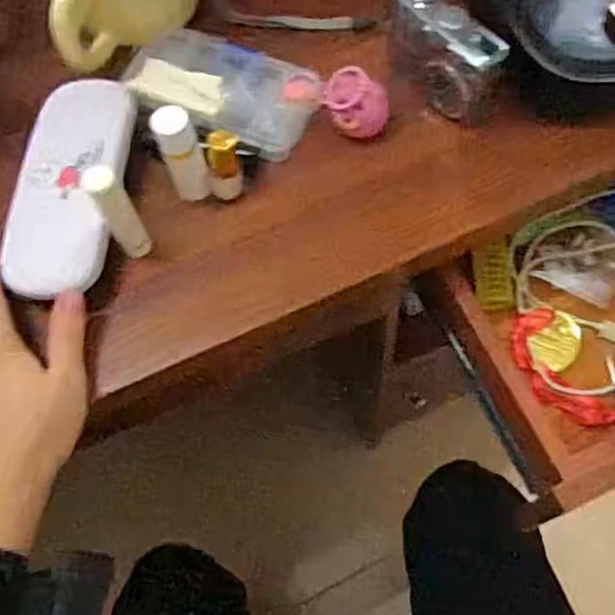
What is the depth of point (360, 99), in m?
0.444
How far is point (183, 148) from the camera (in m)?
0.419
